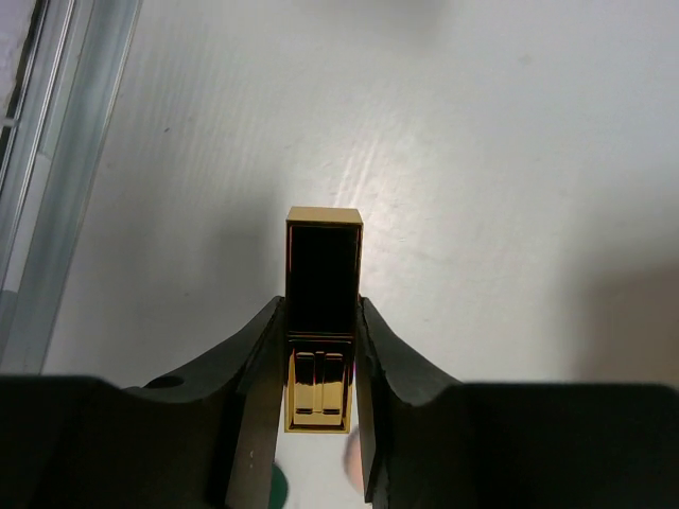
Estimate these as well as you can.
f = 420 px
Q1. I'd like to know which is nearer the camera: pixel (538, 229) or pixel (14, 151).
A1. pixel (14, 151)

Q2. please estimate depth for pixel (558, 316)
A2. 10.5 inches

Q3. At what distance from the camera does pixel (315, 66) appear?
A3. 8.6 inches

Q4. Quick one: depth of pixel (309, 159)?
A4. 8.8 inches

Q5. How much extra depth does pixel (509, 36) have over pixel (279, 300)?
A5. 3.7 inches

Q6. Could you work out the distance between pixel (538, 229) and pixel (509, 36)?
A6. 4.5 inches

